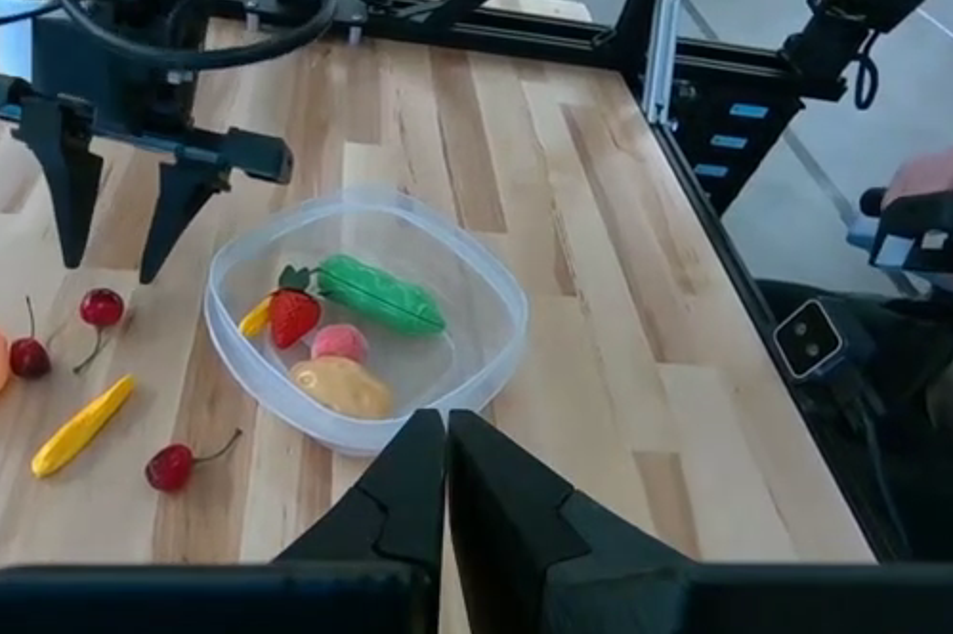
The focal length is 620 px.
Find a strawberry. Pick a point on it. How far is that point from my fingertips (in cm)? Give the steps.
Where the fingertips would meet: at (455, 443), depth ≈ 11.0 cm
Strawberry: at (293, 306), depth ≈ 38.2 cm
Forward = object depth - fingertip depth = 38.2 - 11.0 = 27.2 cm
Right of the fingertips ≈ -7.5 cm
Down from the fingertips ≈ -3.7 cm
Total distance = sqrt(forward^2 + right^2 + down^2) = sqrt(27.2^2 + (-7.5)^2 + (-3.7)^2) = 28.5 cm
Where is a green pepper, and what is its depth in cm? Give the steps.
Position in the image: (390, 300)
Edge pixels: (317, 269), (444, 323)
Span in pixels = sqrt((444 - 317)^2 + (323 - 269)^2) = 138 px
Real span ≈ 9.0 cm
Depth = focal length * real span / span in pixels = 620 * 9.0 / 138 = 40.4 cm
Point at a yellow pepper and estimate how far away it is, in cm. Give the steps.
Position in the image: (73, 436)
Edge pixels: (35, 475), (131, 379)
Span in pixels = sqrt((131 - 35)^2 + (475 - 379)^2) = 136 px
Real span ≈ 6.8 cm
Depth = focal length * real span / span in pixels = 620 * 6.8 / 136 = 31.0 cm
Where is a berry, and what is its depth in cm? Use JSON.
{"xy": [102, 308], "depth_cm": 36.9}
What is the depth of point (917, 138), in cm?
250.5
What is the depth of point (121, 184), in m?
0.46
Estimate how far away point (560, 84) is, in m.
0.67
